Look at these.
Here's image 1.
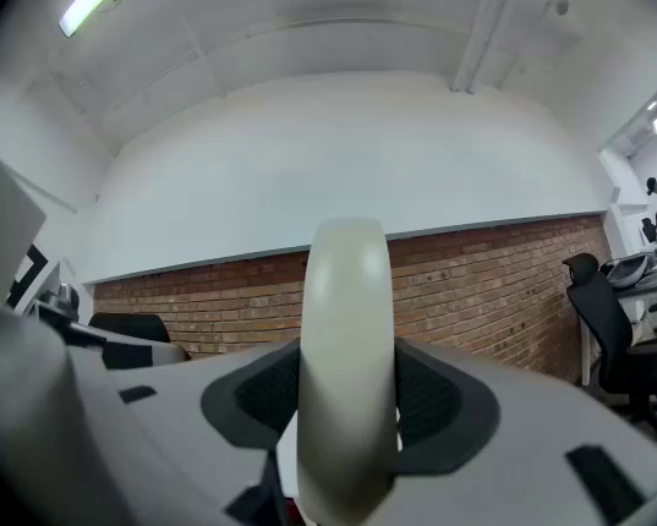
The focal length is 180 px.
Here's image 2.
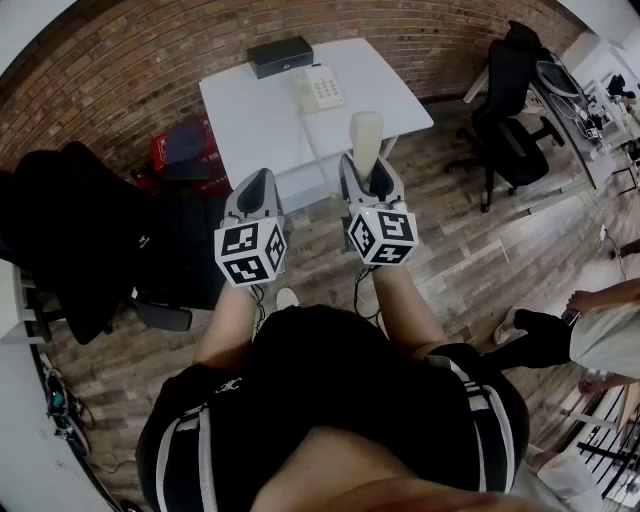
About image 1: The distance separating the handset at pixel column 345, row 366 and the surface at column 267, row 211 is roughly 95.1 cm.
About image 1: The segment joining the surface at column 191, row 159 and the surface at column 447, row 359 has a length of 168.8 cm.
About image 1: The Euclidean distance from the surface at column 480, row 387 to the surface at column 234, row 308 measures 111.6 cm.
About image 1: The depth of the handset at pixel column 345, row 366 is 9.4 cm.
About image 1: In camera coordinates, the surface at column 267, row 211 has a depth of 92.5 cm.
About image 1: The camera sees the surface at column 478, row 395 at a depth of 4.3 cm.
